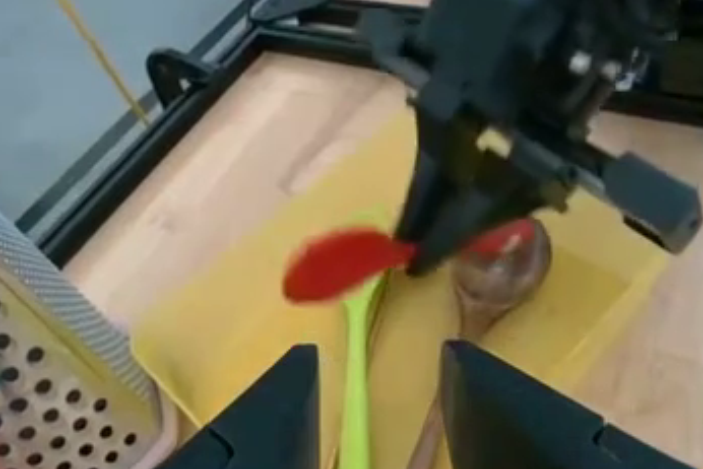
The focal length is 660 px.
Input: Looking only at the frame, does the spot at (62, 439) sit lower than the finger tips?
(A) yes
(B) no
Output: (A) yes
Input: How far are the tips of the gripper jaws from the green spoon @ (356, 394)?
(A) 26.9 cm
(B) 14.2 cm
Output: (A) 26.9 cm
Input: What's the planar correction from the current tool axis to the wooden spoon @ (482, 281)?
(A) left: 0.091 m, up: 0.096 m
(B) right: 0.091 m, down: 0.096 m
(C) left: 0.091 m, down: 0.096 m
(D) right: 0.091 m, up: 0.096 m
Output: (B) right: 0.091 m, down: 0.096 m
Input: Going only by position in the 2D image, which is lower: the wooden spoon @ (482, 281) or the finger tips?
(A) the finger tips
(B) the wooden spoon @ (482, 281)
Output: (A) the finger tips
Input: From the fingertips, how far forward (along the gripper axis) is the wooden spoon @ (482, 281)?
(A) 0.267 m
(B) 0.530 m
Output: (A) 0.267 m
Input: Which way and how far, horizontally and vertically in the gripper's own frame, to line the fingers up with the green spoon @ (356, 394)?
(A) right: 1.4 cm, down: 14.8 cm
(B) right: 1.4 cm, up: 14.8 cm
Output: (A) right: 1.4 cm, down: 14.8 cm
